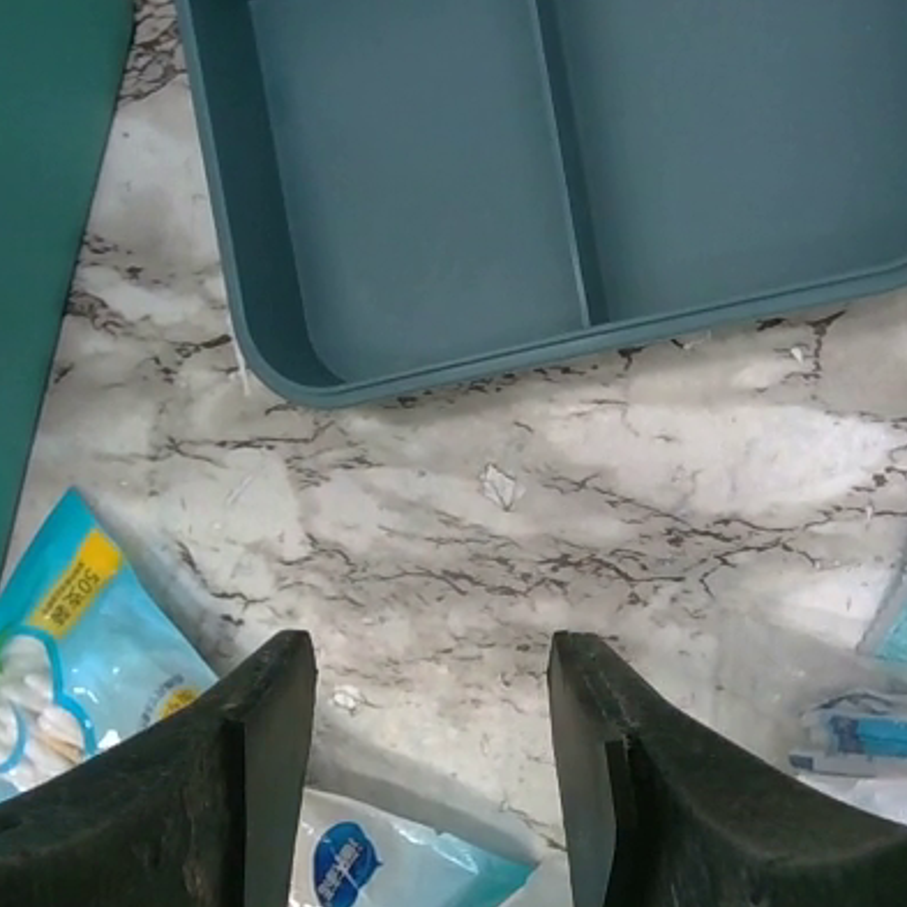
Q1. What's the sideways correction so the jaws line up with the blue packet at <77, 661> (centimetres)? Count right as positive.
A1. -10

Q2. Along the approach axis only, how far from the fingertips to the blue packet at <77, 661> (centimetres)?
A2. 5

